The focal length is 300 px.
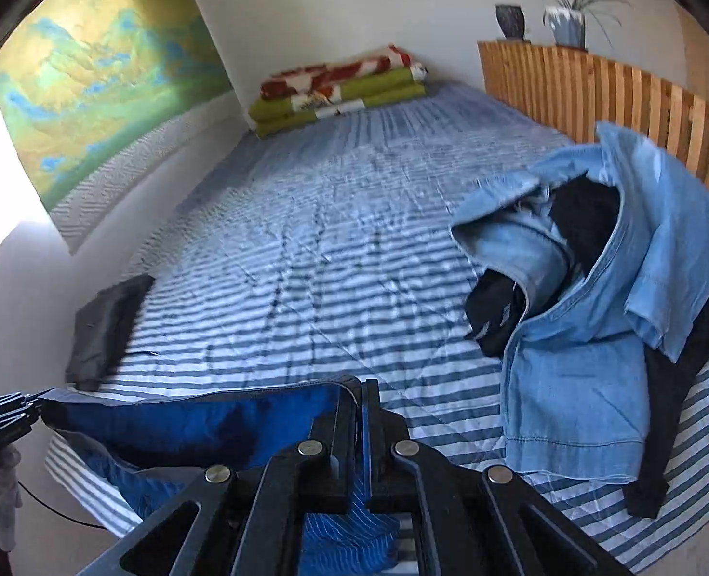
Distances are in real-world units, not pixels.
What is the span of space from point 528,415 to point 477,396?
56 millimetres

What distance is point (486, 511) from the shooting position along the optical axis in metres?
0.051

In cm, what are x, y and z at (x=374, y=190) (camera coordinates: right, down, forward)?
(4.0, -19.9, 57.9)

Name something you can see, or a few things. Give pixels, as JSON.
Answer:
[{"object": "shorts", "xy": [203, 425]}, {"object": "wooden slatted rail", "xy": [598, 88]}]

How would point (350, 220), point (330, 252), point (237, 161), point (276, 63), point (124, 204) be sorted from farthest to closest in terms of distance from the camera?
point (276, 63) → point (237, 161) → point (124, 204) → point (350, 220) → point (330, 252)

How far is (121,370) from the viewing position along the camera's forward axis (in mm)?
451

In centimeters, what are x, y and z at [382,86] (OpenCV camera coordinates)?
(12.7, -94.7, 114.7)

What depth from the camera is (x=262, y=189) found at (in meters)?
0.789

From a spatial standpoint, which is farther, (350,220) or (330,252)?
(350,220)

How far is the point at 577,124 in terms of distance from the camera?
1.744 ft

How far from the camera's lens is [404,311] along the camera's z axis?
352 millimetres

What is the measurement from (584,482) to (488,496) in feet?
0.762

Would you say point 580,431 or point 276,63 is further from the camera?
point 276,63

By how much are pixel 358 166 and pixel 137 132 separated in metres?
0.906

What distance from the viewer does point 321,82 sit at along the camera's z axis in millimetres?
1162

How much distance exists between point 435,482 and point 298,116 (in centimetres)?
155.6

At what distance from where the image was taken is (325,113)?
126.7 cm

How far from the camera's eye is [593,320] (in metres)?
0.203
